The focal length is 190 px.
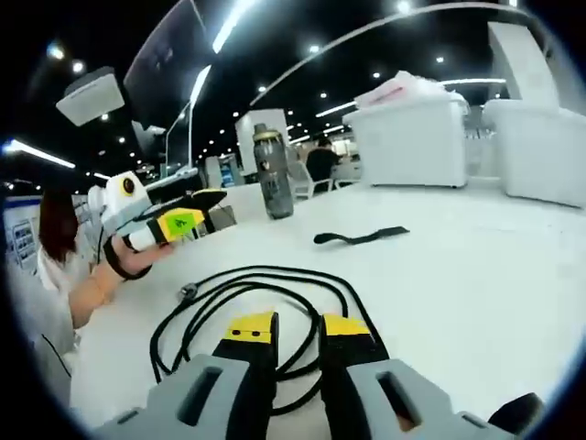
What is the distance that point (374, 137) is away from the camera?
0.56 metres

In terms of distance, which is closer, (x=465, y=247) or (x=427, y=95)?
(x=465, y=247)

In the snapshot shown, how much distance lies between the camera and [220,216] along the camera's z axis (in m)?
1.74

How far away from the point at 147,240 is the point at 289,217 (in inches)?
13.47

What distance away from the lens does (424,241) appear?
0.710ft

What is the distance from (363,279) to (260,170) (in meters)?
0.36

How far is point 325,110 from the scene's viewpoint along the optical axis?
4.82m

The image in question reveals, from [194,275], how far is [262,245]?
0.416 feet

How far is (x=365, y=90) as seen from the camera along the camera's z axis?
3942mm

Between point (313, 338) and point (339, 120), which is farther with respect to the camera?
point (339, 120)

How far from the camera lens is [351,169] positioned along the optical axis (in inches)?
98.93

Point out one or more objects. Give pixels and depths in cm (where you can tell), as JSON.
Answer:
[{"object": "data cable", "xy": [284, 277]}, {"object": "white desktop", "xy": [495, 275]}, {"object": "Velcro strap", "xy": [361, 237], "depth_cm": 26.3}, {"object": "dark water bottle", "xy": [273, 174]}]

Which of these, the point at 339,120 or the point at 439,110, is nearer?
the point at 439,110

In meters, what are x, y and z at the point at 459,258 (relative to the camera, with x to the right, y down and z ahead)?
(0.173, 0.043, 0.159)

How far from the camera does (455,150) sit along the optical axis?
378 mm

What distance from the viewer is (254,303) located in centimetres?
17.2

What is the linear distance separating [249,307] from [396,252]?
0.18m

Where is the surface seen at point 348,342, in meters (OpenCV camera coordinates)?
(0.020, 0.053, 0.071)
